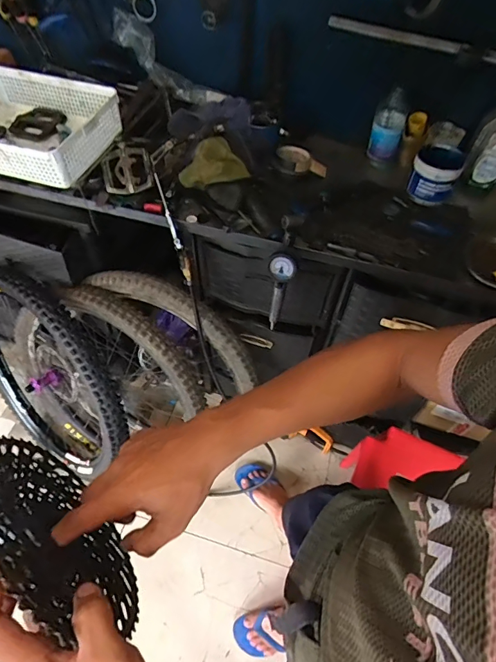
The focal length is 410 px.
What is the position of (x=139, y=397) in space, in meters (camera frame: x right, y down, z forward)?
(-0.396, 0.243, 1.515)

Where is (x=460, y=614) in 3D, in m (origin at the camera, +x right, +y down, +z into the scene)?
(0.116, 0.155, 0.227)

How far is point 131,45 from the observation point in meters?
0.956

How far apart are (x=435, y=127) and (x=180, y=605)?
142.5cm

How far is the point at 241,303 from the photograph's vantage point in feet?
3.501

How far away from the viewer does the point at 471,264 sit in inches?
32.71

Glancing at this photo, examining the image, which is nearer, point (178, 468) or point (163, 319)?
point (178, 468)

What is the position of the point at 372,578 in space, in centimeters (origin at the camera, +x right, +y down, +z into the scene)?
(10.4, 20.8, 34.8)

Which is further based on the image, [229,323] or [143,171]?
[229,323]

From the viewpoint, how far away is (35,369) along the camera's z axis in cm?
130.3

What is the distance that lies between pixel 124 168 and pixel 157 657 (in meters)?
1.258

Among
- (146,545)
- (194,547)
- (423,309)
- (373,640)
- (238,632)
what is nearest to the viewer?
(373,640)

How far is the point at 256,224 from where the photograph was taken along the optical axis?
0.880 m

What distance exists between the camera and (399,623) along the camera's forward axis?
29.4 centimetres

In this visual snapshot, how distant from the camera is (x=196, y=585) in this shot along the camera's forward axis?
123.2 centimetres

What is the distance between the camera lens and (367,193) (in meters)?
0.930

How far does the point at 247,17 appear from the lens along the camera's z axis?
3.033 feet

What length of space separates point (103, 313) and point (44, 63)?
2.230 feet

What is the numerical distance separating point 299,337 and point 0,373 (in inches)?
40.79

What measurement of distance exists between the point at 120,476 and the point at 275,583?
1.086m

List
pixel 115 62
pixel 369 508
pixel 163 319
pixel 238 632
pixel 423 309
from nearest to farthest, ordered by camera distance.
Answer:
pixel 369 508 → pixel 423 309 → pixel 115 62 → pixel 238 632 → pixel 163 319

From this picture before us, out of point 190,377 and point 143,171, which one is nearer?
point 143,171

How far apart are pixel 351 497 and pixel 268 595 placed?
83.7 centimetres
